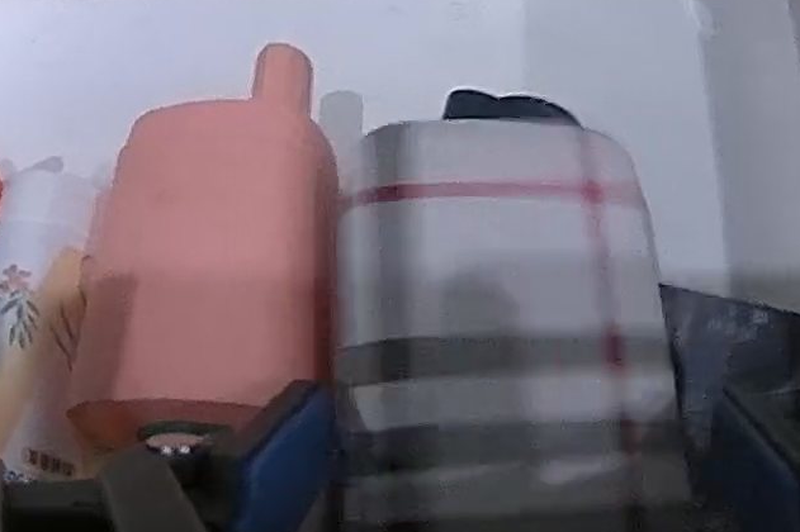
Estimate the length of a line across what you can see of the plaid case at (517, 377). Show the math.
Physical span ≈ 4.7 cm
Edges: (340, 385), (672, 371)
Span in the image = sqrt((672 - 340)^2 + (385 - 371)^2) = 332 px
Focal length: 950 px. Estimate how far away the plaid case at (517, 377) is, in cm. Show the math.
Depth = focal length * physical span / span in the image = 950 * 4.7 / 332 = 13.4 cm
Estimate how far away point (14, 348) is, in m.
0.178
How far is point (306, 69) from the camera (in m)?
0.223
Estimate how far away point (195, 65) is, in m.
0.268
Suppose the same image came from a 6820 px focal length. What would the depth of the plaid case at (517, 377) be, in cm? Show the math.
Depth = focal length * physical span / span in the image = 6820 * 4.7 / 332 = 96.5 cm
